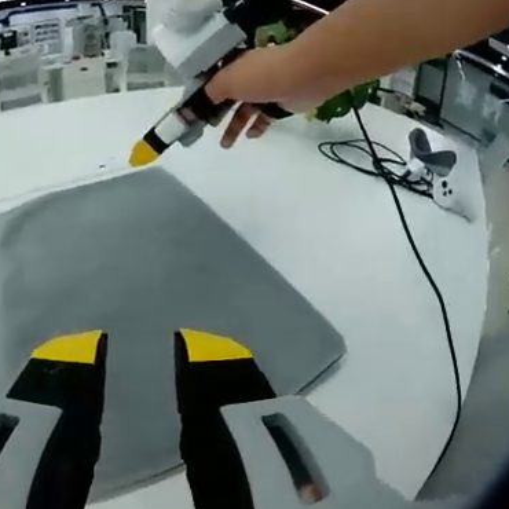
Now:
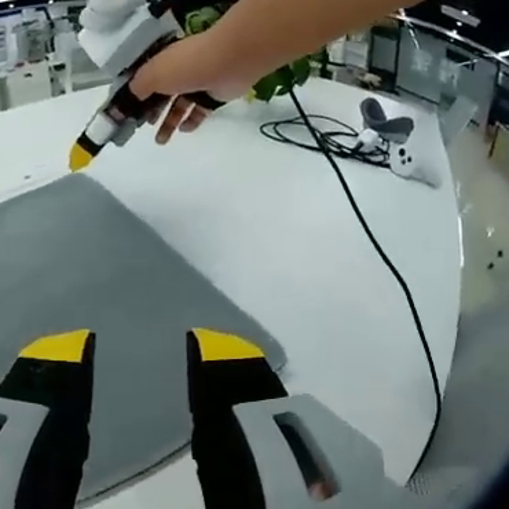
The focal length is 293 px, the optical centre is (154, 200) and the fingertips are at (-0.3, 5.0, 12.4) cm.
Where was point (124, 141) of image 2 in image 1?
[191, 141]
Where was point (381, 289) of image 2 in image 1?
[422, 301]
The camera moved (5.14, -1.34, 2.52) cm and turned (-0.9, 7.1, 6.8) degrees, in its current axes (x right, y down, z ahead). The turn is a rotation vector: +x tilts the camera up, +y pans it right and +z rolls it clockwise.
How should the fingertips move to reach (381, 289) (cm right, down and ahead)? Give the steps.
In image 1: (422, 301)
Lens distortion: too large to triangulate
Depth by eye ≈ 22.0 cm
Right of the camera ≈ 23.2 cm
Down from the camera ≈ 9.1 cm
From the fingertips = (right, down, depth) - fingertips = (23.2, 9.1, 22.0) - (-0.3, 5.0, 12.4) = (23.5, 4.1, 9.6) cm
If I closed now, would that point be between the fingertips? no
